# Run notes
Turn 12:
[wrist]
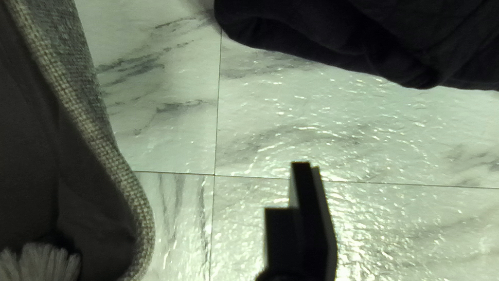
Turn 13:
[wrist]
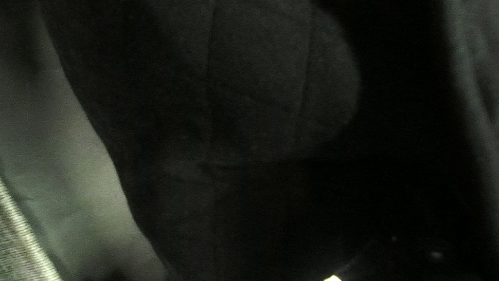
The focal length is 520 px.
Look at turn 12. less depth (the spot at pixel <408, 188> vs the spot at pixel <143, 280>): the spot at pixel <143, 280>
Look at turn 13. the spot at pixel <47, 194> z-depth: 39 centimeters
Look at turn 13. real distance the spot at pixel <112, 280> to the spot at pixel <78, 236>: 4 centimeters
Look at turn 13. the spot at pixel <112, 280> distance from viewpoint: 40 centimeters
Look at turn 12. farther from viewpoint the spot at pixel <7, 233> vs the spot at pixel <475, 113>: the spot at pixel <475, 113>
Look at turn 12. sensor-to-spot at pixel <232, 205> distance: 30 centimeters
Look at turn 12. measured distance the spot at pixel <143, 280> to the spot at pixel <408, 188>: 18 centimeters
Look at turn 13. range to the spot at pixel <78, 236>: 39 centimeters
